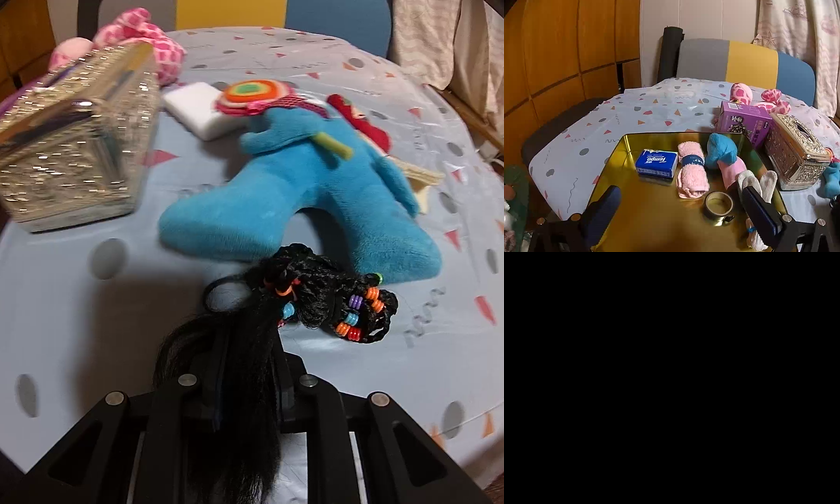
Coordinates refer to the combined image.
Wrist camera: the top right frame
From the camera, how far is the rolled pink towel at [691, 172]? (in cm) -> The camera sees the rolled pink towel at [691, 172] at a depth of 23.3cm.
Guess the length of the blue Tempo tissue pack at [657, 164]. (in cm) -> Lengthwise, the blue Tempo tissue pack at [657, 164] comes in at around 7.6cm.
